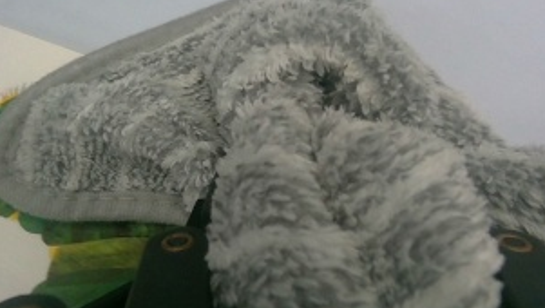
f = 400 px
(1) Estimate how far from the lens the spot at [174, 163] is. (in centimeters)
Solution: Looks like 10.4 cm.
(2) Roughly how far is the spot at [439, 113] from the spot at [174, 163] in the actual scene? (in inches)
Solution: I'd say 2.9 in.
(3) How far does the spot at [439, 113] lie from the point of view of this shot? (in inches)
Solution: The depth is 4.3 in.
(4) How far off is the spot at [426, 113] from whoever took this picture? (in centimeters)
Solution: It's roughly 10.7 cm from the lens.
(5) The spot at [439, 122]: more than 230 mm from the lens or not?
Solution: no
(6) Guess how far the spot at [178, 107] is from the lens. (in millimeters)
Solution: I'd say 118 mm.
